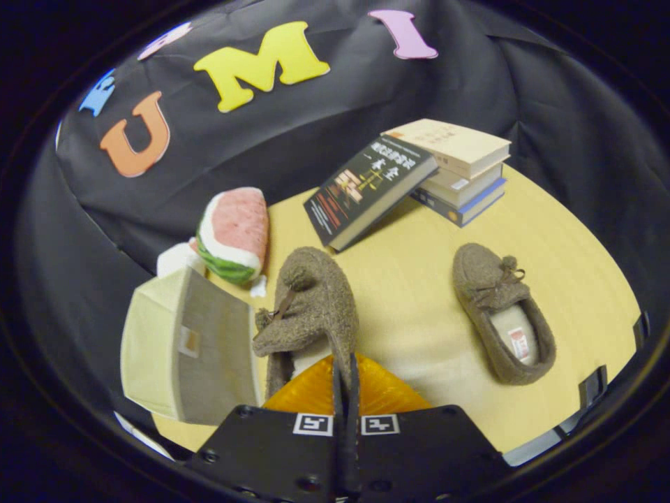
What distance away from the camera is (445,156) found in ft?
1.070

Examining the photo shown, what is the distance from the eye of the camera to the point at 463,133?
356 millimetres

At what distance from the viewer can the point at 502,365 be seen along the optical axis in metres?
0.168

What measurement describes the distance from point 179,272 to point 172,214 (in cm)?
59.6

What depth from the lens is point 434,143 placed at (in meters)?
0.360

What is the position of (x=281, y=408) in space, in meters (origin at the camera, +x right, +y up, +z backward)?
(-0.025, -0.076, -0.070)

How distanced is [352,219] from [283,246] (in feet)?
0.630

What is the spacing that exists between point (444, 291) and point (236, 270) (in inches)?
14.22

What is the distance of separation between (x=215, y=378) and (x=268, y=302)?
20.7cm

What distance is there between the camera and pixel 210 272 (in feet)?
1.796

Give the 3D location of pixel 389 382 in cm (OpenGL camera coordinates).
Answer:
(2.6, -7.7, -9.4)

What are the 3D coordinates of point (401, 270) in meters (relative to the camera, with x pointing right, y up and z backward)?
(0.108, -0.034, -0.354)

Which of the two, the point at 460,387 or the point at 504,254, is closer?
the point at 460,387

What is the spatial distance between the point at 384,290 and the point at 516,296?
0.198 meters

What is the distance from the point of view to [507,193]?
382 mm

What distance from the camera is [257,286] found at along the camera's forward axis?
44.5 cm

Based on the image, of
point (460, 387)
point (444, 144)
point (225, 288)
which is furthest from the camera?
point (225, 288)

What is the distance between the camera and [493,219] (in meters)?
0.352

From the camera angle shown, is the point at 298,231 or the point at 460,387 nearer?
the point at 460,387

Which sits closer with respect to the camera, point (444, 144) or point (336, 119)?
point (444, 144)

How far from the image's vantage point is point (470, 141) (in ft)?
1.072

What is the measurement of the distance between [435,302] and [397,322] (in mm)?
63

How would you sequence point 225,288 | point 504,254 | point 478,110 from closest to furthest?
point 504,254 → point 225,288 → point 478,110
